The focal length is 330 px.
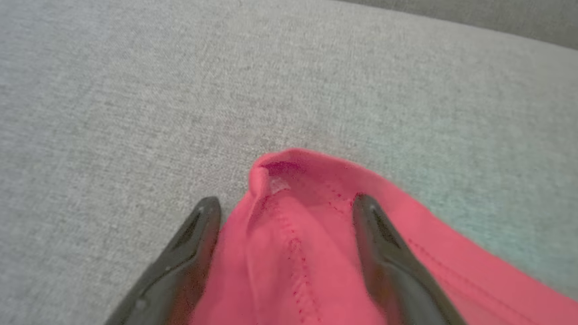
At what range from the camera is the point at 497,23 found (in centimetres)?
27.9

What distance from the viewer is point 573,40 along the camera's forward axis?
0.273 metres

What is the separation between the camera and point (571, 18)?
0.262 metres

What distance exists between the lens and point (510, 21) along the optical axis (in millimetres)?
275
